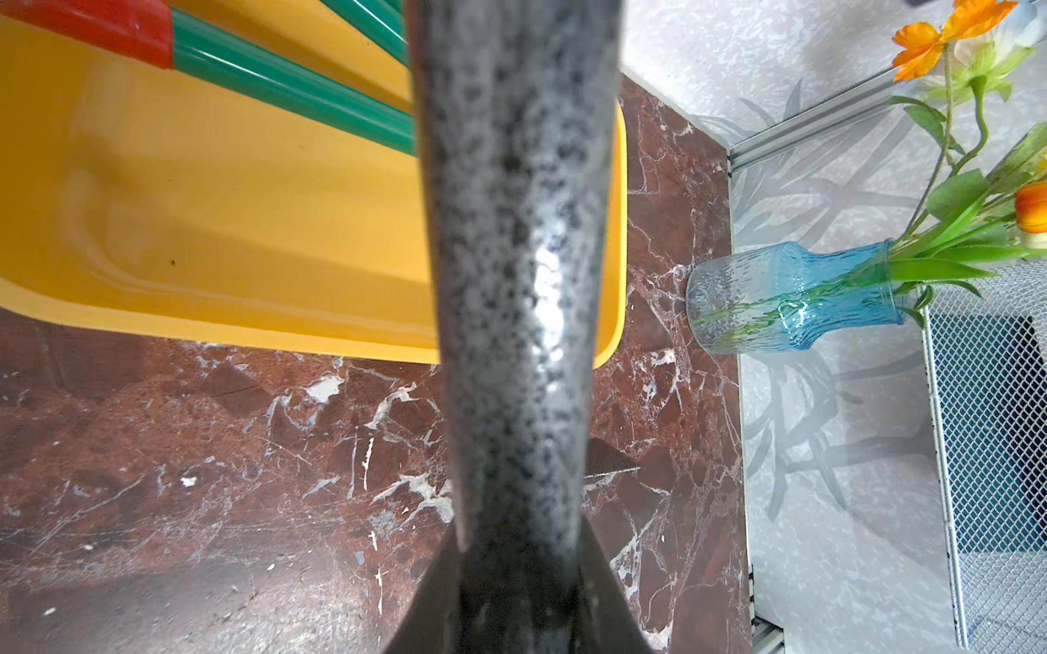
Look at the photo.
Would you mind estimating how wide the vase @ (769, 298) is?
Roughly 4.6 inches.

Depth of the vase @ (769, 298) from the viewer?
Roughly 16.8 inches.

